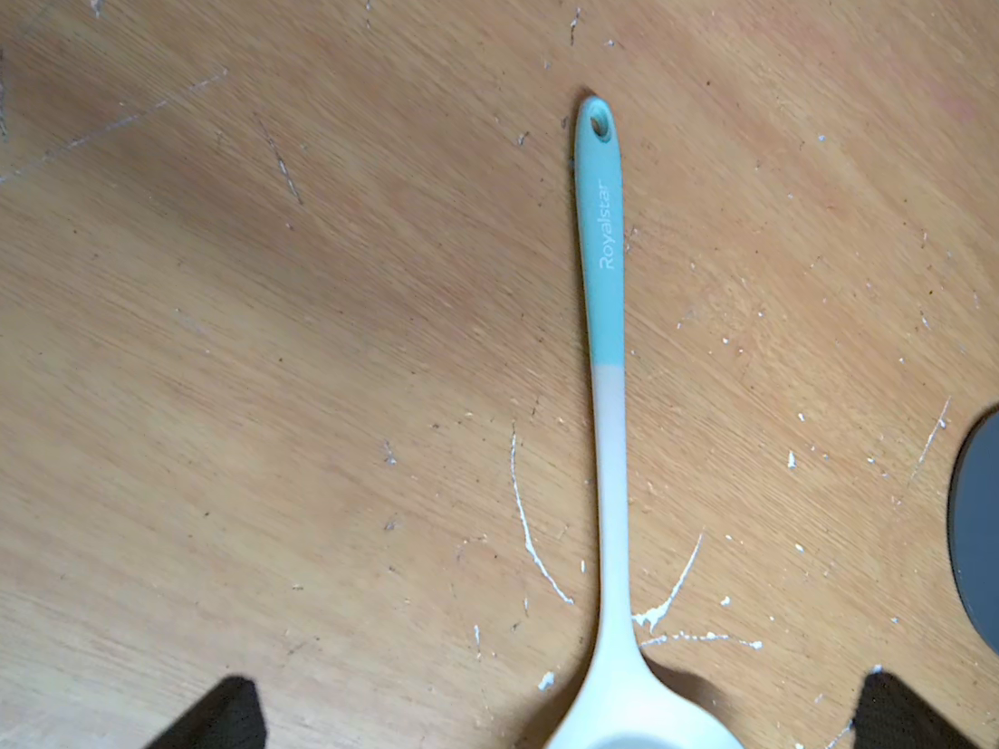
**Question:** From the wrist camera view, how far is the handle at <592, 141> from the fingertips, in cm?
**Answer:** 20.9 centimeters

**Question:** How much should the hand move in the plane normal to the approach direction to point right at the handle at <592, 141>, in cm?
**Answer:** right: 2.0 centimeters, then up: 4.9 centimeters

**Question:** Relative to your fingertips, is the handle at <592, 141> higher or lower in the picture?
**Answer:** higher

